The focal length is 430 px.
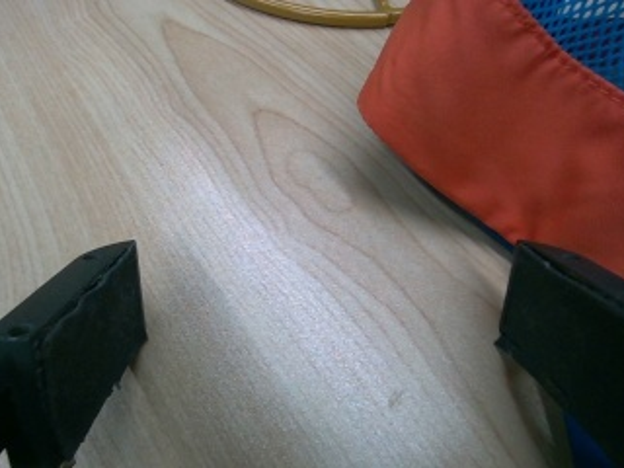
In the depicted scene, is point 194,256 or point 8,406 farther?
point 194,256

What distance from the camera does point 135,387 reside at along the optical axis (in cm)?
9.0

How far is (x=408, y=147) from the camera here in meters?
0.104

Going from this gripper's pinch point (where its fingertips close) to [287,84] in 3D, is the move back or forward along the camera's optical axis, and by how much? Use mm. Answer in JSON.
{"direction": "forward", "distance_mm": 23}

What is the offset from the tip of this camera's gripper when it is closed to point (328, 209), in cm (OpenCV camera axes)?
(0.3, -1.3, 0.2)

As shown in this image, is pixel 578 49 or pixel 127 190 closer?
pixel 578 49

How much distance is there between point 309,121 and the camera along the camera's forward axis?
0.424 feet

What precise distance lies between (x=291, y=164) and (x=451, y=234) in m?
0.047

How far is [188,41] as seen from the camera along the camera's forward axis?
0.143 meters

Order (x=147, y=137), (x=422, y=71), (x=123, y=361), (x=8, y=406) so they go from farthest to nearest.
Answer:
(x=147, y=137) → (x=422, y=71) → (x=123, y=361) → (x=8, y=406)

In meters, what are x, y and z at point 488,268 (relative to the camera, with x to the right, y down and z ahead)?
(0.044, 0.009, 0.110)

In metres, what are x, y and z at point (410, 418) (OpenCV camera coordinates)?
(0.021, 0.039, 0.091)

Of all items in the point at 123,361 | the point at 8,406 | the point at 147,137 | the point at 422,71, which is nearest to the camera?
the point at 8,406

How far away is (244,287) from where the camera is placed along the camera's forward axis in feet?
0.337

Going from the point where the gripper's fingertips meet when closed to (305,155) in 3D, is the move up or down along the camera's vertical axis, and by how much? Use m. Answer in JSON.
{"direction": "up", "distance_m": 0.029}

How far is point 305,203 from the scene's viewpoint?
0.115 m

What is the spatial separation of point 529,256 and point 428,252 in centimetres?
3.1

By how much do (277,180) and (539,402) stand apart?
3.20 inches

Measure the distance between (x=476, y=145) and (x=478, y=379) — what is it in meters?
0.053

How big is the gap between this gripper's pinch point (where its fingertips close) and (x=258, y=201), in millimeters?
22

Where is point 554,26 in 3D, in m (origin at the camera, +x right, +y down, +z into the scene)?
(0.049, -0.042, 0.088)

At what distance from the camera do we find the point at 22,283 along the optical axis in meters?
0.099

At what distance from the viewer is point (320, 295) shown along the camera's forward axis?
0.103 meters

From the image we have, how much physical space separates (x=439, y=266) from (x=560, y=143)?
0.124ft

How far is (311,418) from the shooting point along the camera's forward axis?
0.295 feet

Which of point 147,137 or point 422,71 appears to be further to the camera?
point 147,137

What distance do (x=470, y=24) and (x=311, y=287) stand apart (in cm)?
6.7
